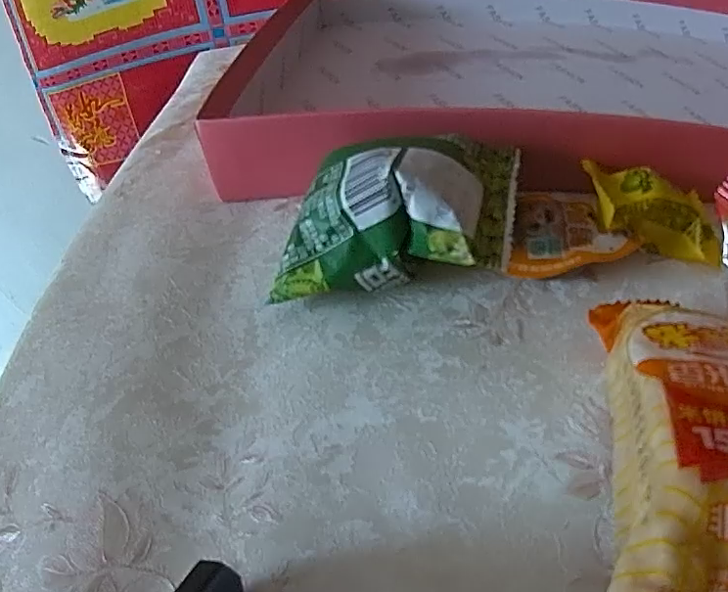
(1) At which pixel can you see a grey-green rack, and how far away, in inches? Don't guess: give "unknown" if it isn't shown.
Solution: unknown
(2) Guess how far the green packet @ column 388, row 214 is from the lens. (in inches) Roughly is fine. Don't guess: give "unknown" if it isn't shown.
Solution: Roughly 6 inches.
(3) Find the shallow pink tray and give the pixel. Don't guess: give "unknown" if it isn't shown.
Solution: column 566, row 167
